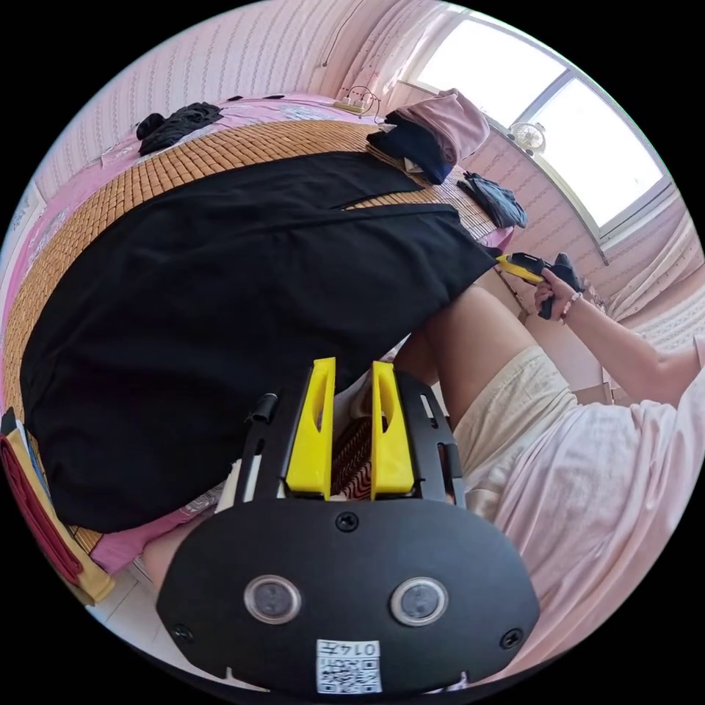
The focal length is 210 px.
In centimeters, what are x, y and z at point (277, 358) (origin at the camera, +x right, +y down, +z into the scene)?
(-7.7, -0.1, 19.4)

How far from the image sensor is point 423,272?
28.0cm

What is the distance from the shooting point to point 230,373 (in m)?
0.171

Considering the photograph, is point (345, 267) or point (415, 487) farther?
point (345, 267)

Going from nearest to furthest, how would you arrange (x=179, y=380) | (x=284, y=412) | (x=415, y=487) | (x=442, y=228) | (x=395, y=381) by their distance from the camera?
(x=415, y=487) → (x=284, y=412) → (x=395, y=381) → (x=179, y=380) → (x=442, y=228)

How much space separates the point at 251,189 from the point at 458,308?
42.8 cm

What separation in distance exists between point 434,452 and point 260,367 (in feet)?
0.557

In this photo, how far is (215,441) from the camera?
0.154 m

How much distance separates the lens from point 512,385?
22.1 centimetres

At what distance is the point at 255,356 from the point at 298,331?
5.0 cm

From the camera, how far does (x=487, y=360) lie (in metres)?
0.263

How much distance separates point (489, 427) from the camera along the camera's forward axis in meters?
0.218

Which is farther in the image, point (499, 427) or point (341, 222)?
point (341, 222)

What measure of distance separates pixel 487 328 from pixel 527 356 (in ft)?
0.253

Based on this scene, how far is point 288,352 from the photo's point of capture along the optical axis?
0.198 metres

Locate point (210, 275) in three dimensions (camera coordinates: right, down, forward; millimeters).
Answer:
(-168, -96, 192)

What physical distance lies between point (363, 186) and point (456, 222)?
237 mm

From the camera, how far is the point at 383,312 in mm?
241

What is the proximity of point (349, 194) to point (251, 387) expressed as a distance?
38.4 cm

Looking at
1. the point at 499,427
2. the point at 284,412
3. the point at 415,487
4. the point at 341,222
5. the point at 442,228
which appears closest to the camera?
the point at 415,487

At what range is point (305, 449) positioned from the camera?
0.070 metres

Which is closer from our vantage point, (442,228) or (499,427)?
(499,427)

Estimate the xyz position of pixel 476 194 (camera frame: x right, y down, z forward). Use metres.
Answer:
(0.443, -0.604, 0.540)
